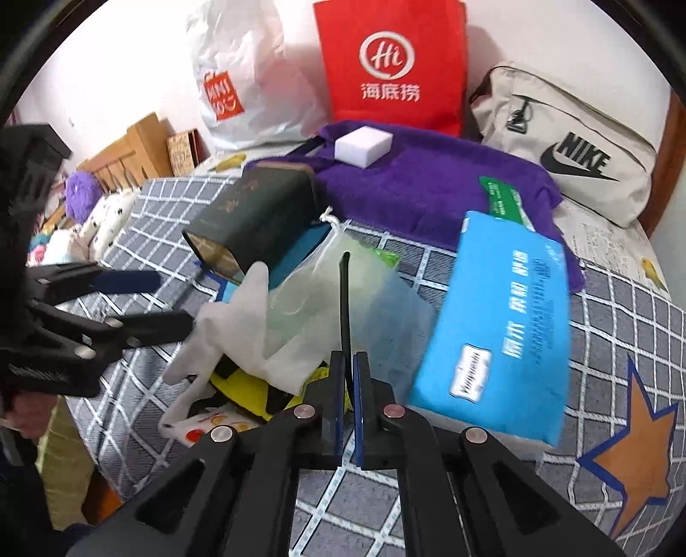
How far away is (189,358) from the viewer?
136 millimetres

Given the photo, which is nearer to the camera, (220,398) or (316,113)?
(220,398)

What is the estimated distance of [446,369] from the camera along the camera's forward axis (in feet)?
0.383

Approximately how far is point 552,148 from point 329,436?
0.423 metres

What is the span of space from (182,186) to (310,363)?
399mm

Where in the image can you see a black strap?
[344,309]

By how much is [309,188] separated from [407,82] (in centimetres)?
26.0

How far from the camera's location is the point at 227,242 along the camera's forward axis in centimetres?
18.5

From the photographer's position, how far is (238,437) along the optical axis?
6.7 cm

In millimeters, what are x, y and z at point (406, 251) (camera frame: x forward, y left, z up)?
(239, -54, 37)

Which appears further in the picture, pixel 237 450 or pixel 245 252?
pixel 245 252

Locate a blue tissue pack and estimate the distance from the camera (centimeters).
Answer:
[506, 326], 12.2 centimeters

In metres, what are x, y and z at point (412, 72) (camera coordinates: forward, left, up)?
(0.286, -0.096, 0.328)

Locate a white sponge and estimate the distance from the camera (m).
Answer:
(363, 146), 0.308 m

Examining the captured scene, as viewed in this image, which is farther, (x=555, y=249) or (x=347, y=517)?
(x=555, y=249)

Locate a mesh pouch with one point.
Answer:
(369, 309)

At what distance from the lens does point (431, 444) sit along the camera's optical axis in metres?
0.062

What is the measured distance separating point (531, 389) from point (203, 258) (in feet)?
0.931

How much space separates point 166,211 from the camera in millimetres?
345

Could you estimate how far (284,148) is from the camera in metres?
0.423

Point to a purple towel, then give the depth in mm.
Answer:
(429,180), 302 mm

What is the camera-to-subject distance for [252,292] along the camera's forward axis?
0.156 meters
